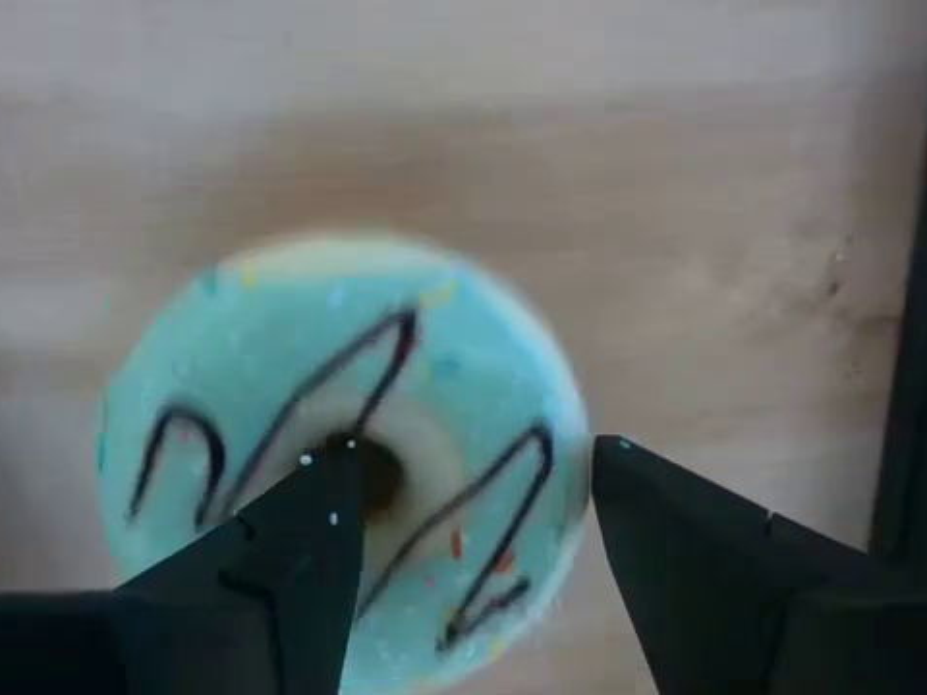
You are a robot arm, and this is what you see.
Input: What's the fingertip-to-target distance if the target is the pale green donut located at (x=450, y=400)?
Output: Around 0.018 m to the pale green donut located at (x=450, y=400).
